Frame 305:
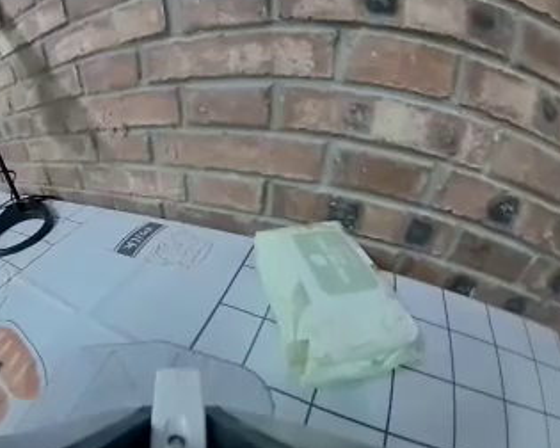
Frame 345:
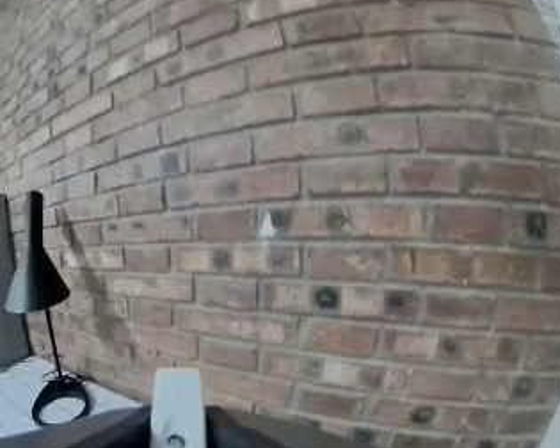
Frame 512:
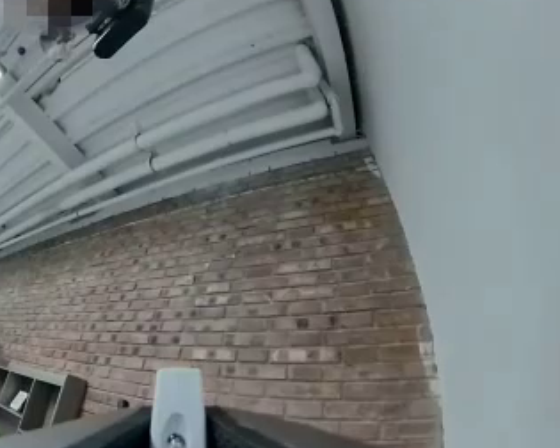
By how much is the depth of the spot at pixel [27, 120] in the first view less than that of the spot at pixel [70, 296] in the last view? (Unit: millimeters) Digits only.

934

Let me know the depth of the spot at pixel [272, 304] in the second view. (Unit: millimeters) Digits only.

436

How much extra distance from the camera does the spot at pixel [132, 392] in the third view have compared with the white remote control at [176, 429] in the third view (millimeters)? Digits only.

768

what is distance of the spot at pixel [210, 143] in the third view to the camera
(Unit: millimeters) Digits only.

1397

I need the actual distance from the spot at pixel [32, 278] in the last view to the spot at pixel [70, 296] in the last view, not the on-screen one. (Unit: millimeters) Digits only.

774

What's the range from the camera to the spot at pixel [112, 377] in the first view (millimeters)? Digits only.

182

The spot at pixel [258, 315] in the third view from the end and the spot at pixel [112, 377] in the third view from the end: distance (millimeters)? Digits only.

162

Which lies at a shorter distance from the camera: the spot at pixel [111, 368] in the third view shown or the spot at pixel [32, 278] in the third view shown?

spot at pixel [111, 368] in the third view shown

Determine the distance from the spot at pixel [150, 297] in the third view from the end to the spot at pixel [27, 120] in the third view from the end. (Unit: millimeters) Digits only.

485

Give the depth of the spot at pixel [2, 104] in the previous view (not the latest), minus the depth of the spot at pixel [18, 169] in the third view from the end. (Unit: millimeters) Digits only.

137

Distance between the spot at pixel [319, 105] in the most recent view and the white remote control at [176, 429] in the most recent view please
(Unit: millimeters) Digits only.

1396

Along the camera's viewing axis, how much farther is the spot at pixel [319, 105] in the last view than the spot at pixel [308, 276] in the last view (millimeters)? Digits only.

229

